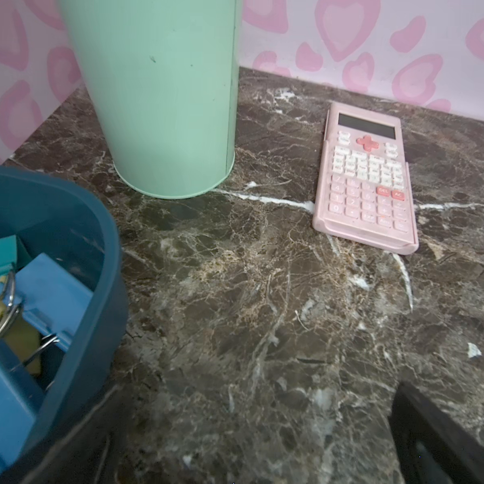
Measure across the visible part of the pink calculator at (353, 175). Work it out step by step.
Actual size ≈ 8.2 cm
Edge pixels: (320, 171), (410, 183)
Size in pixels = √((410 − 320)² + (183 − 171)²) = 91 px
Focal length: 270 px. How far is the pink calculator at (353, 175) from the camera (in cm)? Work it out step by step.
Depth = focal length × actual size / size in pixels = 270 × 8.2 / 91 = 24.3 cm
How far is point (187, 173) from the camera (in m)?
0.196
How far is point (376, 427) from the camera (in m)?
0.151
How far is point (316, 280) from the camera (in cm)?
19.4
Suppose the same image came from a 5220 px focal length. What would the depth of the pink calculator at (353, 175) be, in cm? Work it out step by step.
Depth = focal length × actual size / size in pixels = 5220 × 8.2 / 91 = 470.4 cm
